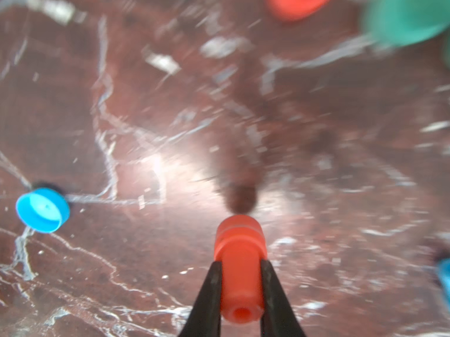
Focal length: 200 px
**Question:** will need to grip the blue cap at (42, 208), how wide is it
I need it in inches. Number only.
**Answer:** 1.1

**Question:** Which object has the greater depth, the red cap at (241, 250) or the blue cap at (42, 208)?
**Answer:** blue cap

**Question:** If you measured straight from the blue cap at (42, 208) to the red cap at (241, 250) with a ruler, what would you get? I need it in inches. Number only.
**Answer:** 5.3

